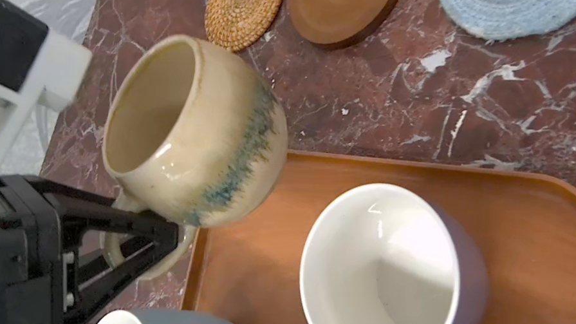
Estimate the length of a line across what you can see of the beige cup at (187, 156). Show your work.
True size ≈ 11.1 cm
Endpoints: (129, 71), (233, 222)
Apparent size = √((233 - 129)² + (222 - 71)²) = 183 px
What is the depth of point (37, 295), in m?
0.176
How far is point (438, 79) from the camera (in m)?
0.315
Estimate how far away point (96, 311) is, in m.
0.223
